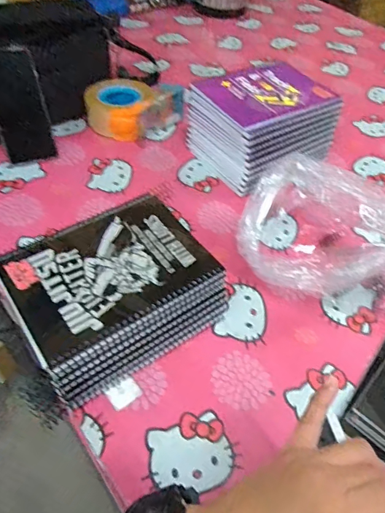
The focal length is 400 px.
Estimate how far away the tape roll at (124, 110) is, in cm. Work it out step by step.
Opposite edges: (83, 95), (156, 95)
Actual size ≈ 12.9 cm
Size in pixels = 156 - 83 = 73 px
Distance from the camera = focal length × actual size / size in pixels = 400 × 12.9 / 73 = 70.7 cm
